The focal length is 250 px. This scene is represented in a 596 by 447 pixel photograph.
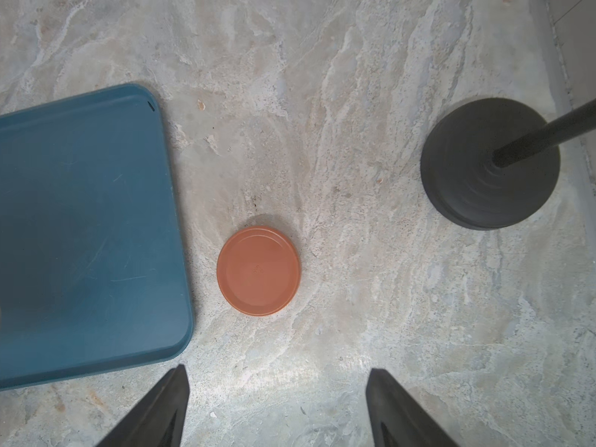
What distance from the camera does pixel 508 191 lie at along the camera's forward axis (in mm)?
249

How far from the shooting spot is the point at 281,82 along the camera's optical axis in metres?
0.27

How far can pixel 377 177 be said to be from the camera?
265 mm

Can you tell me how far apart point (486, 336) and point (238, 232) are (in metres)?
0.26

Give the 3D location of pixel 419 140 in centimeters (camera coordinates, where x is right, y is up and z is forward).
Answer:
(12.0, 7.7, 26.9)

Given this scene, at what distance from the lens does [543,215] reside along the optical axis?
0.26 metres

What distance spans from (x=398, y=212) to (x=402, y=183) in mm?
28

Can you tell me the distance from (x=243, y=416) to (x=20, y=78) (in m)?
0.43

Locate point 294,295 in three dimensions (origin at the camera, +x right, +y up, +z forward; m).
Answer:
(-0.005, -0.064, 0.237)

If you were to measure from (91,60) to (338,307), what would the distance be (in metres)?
0.37

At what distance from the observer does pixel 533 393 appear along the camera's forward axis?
0.25 meters

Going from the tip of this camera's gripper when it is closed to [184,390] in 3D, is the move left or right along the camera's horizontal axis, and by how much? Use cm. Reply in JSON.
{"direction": "left", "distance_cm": 3.2}

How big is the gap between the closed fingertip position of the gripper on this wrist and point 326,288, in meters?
0.17

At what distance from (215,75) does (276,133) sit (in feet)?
0.29

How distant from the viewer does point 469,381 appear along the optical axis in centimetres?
25.0

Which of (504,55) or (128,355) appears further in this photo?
(504,55)

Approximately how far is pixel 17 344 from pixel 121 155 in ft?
0.73

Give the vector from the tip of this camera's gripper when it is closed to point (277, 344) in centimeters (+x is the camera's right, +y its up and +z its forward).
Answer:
(-1.4, -6.0, 15.8)

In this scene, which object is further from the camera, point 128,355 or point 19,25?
point 19,25

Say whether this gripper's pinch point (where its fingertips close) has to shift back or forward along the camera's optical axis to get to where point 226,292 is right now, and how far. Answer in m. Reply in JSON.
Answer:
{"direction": "forward", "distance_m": 0.143}

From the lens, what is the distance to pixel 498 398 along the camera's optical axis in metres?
0.25

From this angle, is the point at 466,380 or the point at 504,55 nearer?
the point at 466,380

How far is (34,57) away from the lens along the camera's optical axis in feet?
0.89

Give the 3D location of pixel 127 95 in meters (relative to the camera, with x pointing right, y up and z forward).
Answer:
(-0.186, 0.130, 0.264)

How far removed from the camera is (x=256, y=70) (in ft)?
0.89
